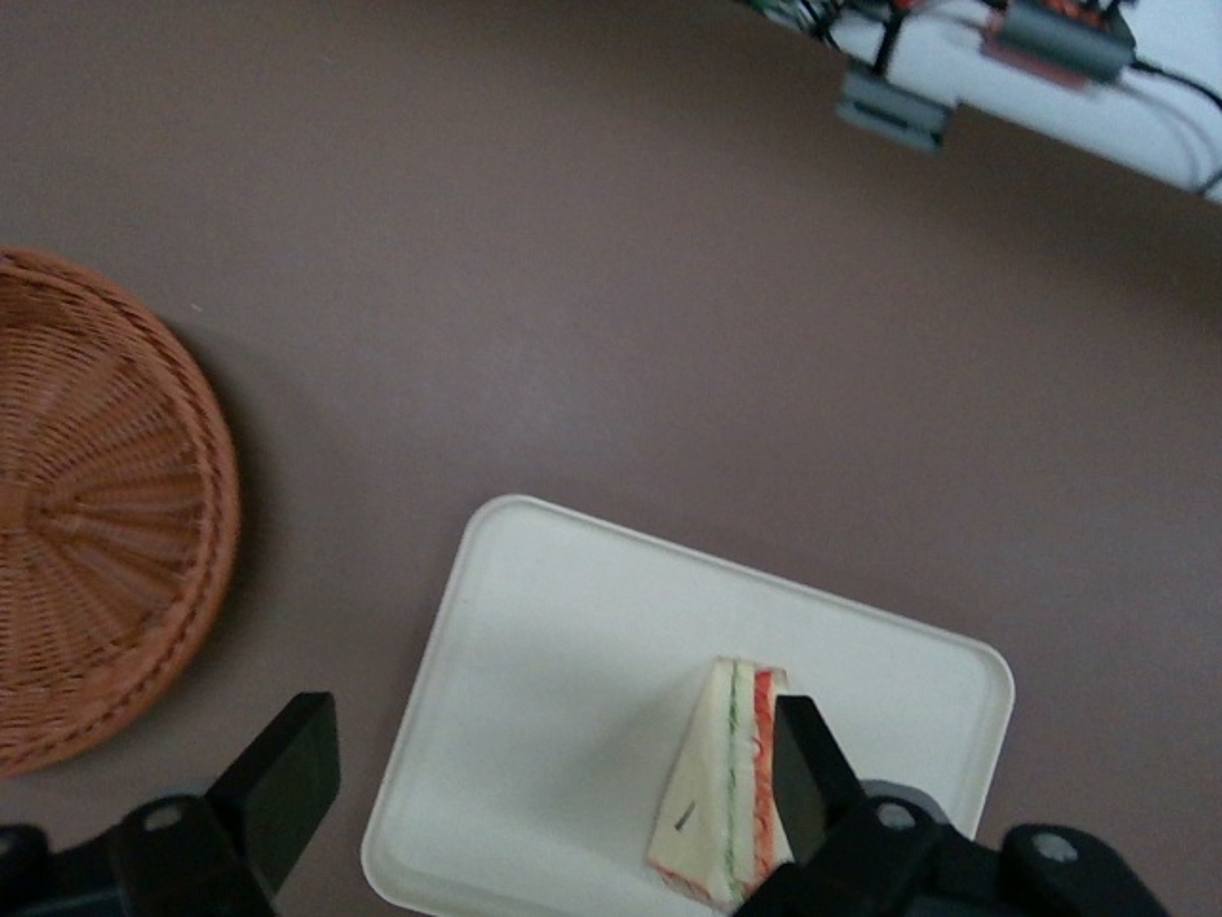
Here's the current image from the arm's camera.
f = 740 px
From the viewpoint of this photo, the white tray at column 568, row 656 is 18.6 inches away.
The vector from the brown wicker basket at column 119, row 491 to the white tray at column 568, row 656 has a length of 11.5 inches.
